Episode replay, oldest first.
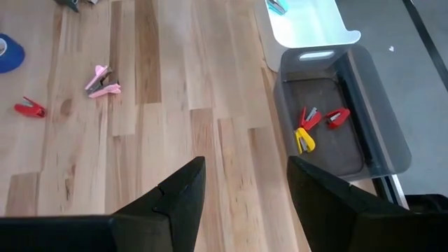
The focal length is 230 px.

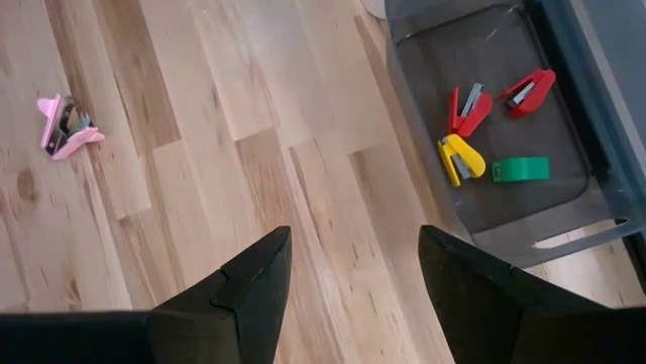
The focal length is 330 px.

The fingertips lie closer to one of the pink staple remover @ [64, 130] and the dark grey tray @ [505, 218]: the dark grey tray.
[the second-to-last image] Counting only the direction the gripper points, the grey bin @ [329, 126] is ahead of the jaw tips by 25.4 centimeters.
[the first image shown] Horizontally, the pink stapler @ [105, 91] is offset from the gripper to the left.
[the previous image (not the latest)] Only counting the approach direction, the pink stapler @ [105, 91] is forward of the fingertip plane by 26.6 centimeters.
